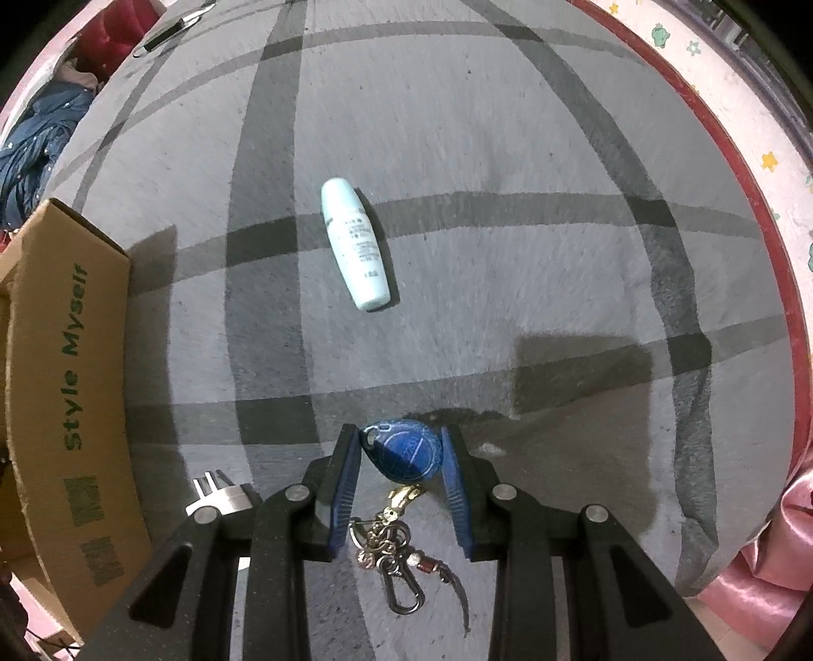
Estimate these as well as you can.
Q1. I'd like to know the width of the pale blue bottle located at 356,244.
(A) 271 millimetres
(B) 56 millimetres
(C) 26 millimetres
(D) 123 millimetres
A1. C

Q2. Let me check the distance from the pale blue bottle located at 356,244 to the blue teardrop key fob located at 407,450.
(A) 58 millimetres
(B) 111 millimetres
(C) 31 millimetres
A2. B

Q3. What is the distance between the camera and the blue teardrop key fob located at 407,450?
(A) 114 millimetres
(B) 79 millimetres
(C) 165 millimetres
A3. A

